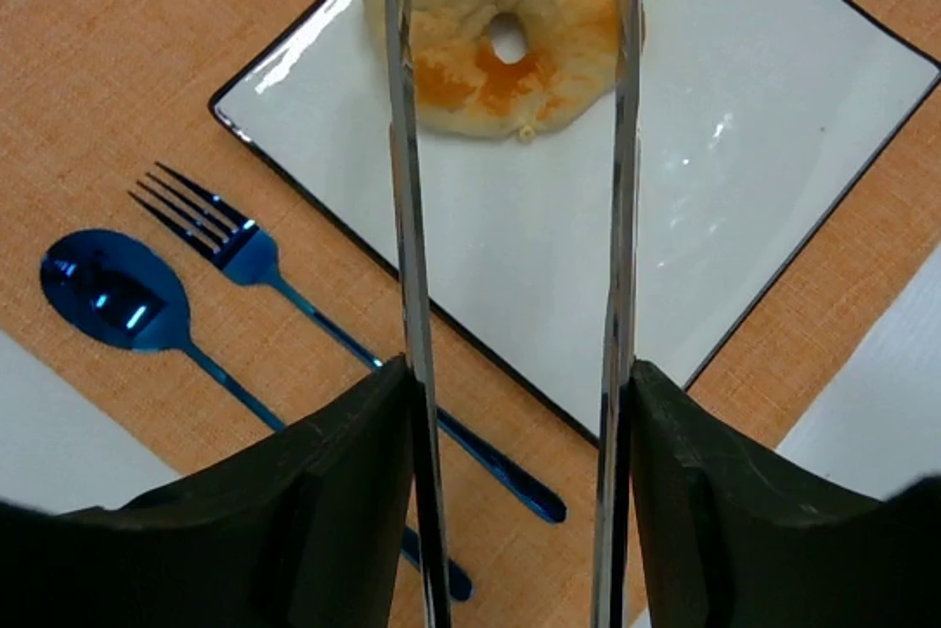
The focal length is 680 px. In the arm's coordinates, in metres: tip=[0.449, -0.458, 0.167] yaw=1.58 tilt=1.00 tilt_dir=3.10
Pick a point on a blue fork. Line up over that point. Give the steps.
Blue fork: pixel (252, 259)
Spot straight below the gripper: (513, 376)
Error right in the image ≈ -0.109 m
Error up in the image ≈ 0.049 m
Image right, in the arm's axes = (cos(yaw), sin(yaw)) = (cos(1.58), sin(1.58)) = (-0.009, 1.000)
Image up, in the arm's axes = (-sin(yaw), cos(yaw)) = (-1.000, -0.009)
Move = error right · image right + error up · image up = -0.109 · (-0.009, 1.000) + 0.049 · (-1.000, -0.009) = (-0.048, -0.109) m
New position = tip + move = (0.449, -0.458) + (-0.048, -0.109) = (0.401, -0.567) m
Length of the move = √((-0.048)² + (-0.109)²) = 0.119 m
Lined up to begin with (within 0.02 m)? 0.119 ≥ 0.02, so no
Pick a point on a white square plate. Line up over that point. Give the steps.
White square plate: pixel (739, 183)
Spot straight below the gripper: (513, 376)
Error right in the image ≈ 0.099 m
Error up in the image ≈ 0.082 m
Image right, in the arm's axes = (cos(yaw), sin(yaw)) = (cos(1.58), sin(1.58)) = (-0.009, 1.000)
Image up, in the arm's axes = (-sin(yaw), cos(yaw)) = (-1.000, -0.009)
Move = error right · image right + error up · image up = 0.099 · (-0.009, 1.000) + 0.082 · (-1.000, -0.009) = (-0.083, 0.098) m
New position = tip + move = (0.449, -0.458) + (-0.083, 0.098) = (0.366, -0.360) m
Length of the move = √((-0.083)² + 0.098²) = 0.128 m
Lined up to begin with (within 0.02 m)? 0.128 ≥ 0.02, so no
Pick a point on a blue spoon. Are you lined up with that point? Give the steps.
Blue spoon: pixel (99, 295)
Spot straight below the gripper: (513, 376)
Error right in the image ≈ -0.160 m
Error up in the image ≈ 0.032 m
Image right, in the arm's axes = (cos(yaw), sin(yaw)) = (cos(1.58), sin(1.58)) = (-0.009, 1.000)
Image up, in the arm's axes = (-sin(yaw), cos(yaw)) = (-1.000, -0.009)
Move = error right · image right + error up · image up = -0.160 · (-0.009, 1.000) + 0.032 · (-1.000, -0.009) = (-0.031, -0.160) m
New position = tip + move = (0.449, -0.458) + (-0.031, -0.160) = (0.418, -0.618) m
Length of the move = √((-0.031)² + (-0.160)²) = 0.163 m
Lined up (within 0.02 m)? 0.163 ≥ 0.02, so no
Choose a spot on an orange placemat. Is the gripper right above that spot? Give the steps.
Orange placemat: pixel (201, 28)
Spot straight below the gripper: (513, 376)
Error right in the image ≈ -0.132 m
Error up in the image ≈ 0.147 m
Image right, in the arm's axes = (cos(yaw), sin(yaw)) = (cos(1.58), sin(1.58)) = (-0.009, 1.000)
Image up, in the arm's axes = (-sin(yaw), cos(yaw)) = (-1.000, -0.009)
Move = error right · image right + error up · image up = -0.132 · (-0.009, 1.000) + 0.147 · (-1.000, -0.009) = (-0.146, -0.133) m
New position = tip + move = (0.449, -0.458) + (-0.146, -0.133) = (0.303, -0.591) m
Length of the move = √((-0.146)² + (-0.133)²) = 0.197 m
Lined up (within 0.02 m)? 0.197 ≥ 0.02, so no
